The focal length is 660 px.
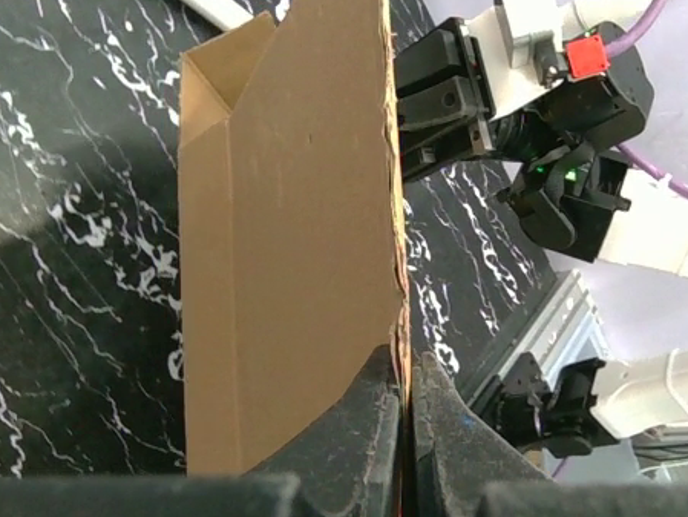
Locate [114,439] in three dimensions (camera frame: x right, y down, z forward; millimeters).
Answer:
(-155, 123, 464)

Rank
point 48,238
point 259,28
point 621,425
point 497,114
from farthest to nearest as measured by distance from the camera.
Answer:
point 621,425 → point 48,238 → point 497,114 → point 259,28

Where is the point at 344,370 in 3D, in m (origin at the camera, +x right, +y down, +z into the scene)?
(0.000, 0.026, 0.155)

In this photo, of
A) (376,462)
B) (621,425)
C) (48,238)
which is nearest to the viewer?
(376,462)

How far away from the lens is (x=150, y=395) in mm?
487

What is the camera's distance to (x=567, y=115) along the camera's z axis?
41.8 centimetres

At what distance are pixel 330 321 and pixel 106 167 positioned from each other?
0.388 m

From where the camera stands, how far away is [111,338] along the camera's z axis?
47.9cm

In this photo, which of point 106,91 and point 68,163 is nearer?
point 68,163

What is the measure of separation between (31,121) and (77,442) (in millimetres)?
218

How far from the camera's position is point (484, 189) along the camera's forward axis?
2.721 feet

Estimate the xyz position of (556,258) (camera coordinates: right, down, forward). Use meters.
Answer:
(0.304, 0.000, 0.917)

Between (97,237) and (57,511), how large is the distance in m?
0.483

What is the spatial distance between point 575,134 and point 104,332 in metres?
0.349

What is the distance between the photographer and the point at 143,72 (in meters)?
0.544

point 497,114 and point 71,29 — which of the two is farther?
point 71,29

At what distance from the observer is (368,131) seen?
15.2cm

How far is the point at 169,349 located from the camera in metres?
0.505

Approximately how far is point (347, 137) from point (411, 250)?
1.813 ft

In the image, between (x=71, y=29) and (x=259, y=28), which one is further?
(x=71, y=29)

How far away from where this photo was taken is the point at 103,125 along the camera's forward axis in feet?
1.677

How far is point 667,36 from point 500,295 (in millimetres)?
351

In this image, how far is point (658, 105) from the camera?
2.451ft
